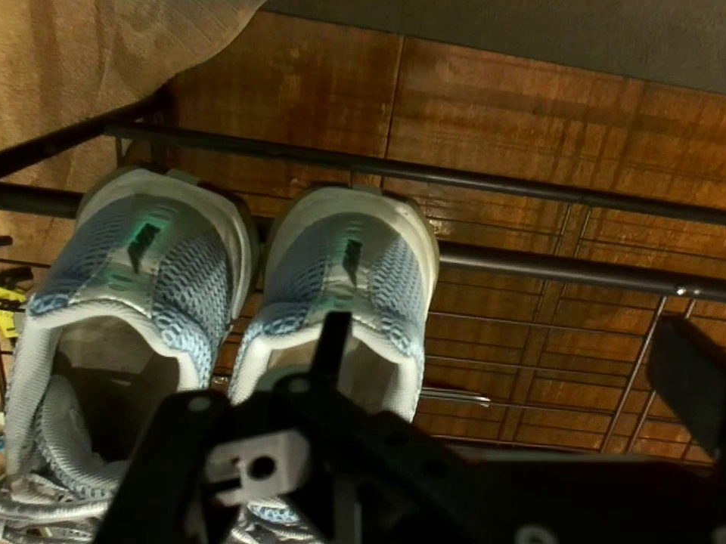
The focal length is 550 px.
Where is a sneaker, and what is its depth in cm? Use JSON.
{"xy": [351, 259], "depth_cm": 21.7}
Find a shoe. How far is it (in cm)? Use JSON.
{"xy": [136, 301], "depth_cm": 19.4}
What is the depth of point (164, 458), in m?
0.092
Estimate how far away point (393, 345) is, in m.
0.205
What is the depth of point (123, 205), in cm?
23.0
